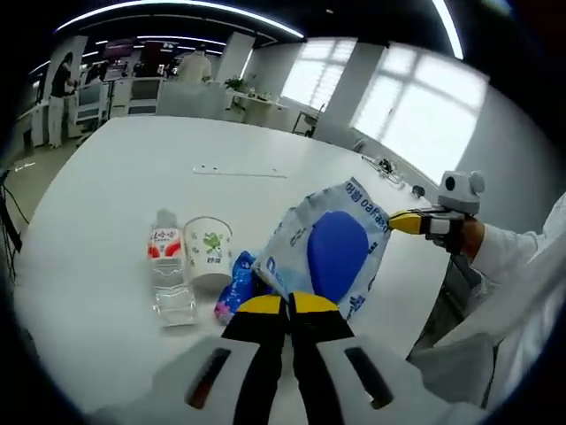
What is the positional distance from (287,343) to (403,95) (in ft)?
9.629

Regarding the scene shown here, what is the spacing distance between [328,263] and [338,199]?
0.288ft

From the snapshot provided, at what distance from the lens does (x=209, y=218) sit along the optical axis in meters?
0.238

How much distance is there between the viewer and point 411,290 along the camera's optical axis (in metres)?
0.359

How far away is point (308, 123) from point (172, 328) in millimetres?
3247

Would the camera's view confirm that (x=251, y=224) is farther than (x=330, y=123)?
No

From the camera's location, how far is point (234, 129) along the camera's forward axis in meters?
0.836

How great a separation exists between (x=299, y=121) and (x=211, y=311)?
3549mm

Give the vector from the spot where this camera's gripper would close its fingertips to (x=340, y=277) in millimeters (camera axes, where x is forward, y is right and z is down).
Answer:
(36, 51, 11)

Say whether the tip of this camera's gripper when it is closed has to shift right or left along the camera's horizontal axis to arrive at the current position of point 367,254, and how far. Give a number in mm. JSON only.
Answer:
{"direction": "right", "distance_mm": 93}

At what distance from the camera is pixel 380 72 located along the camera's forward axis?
2.043m

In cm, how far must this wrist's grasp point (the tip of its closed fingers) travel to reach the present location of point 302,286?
1.8

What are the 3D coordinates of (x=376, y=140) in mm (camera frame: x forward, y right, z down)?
(2344, 1273, -1014)

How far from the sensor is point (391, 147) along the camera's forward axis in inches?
86.45

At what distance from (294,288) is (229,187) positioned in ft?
1.166

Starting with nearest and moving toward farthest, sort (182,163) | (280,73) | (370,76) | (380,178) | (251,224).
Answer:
(251,224) → (182,163) → (380,178) → (370,76) → (280,73)

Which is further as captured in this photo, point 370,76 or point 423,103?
point 370,76

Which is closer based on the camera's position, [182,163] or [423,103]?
[182,163]

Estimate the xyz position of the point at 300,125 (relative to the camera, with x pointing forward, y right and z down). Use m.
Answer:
(3.257, 0.229, -1.606)

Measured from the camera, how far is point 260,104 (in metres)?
3.307

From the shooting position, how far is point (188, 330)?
0.165 meters

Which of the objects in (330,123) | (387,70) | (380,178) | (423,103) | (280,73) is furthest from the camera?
(280,73)

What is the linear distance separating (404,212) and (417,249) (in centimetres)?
44.9

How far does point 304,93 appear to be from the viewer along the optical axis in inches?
136.42

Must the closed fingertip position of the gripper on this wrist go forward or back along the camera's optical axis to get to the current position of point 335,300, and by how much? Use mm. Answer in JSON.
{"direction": "forward", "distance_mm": 25}

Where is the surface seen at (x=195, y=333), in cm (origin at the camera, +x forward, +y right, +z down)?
(16.7, -11.0, 14.6)

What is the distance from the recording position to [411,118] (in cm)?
186.3
